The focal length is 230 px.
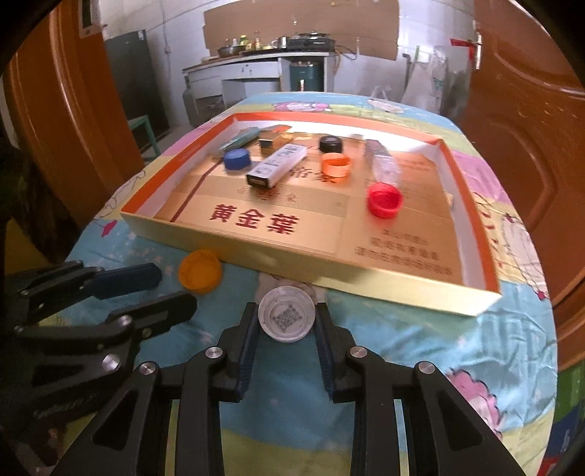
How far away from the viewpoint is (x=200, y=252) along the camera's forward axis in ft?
0.492

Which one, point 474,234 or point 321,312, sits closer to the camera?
point 321,312

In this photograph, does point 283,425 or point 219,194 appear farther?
point 219,194

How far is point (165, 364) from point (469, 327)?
199 millimetres

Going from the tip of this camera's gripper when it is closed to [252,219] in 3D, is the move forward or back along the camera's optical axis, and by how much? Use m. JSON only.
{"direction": "forward", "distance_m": 0.052}

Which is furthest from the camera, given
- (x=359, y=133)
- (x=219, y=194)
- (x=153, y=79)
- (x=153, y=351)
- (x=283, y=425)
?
(x=153, y=79)

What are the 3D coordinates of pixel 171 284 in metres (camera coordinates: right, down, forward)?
(-0.087, 0.025, 0.150)

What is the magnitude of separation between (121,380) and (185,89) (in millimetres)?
2839

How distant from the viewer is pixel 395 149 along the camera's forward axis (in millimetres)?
250

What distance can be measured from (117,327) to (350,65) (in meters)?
2.094

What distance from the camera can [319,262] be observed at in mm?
121

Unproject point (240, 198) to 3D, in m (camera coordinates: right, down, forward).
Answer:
(-0.044, -0.047, 0.197)

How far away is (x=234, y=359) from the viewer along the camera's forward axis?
75 millimetres

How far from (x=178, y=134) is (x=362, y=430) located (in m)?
2.810

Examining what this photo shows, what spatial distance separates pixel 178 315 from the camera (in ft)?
0.374

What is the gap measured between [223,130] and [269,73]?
1473mm

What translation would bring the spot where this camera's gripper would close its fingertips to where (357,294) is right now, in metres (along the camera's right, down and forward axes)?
(0.041, -0.009, 0.005)

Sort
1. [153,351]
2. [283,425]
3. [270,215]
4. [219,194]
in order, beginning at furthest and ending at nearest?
[219,194]
[270,215]
[153,351]
[283,425]

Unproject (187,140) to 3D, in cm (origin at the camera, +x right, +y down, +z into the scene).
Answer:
(-16.9, -18.4, 31.8)

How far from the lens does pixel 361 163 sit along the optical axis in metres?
0.221

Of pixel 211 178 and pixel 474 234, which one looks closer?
pixel 474 234

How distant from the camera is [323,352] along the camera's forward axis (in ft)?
0.283

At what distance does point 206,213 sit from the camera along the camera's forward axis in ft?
0.629

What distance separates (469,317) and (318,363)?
0.109 metres

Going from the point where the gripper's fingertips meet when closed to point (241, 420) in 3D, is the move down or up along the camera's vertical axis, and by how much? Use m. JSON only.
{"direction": "down", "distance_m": 0.053}

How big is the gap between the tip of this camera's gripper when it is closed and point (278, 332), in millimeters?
19

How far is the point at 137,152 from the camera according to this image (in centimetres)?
26.7
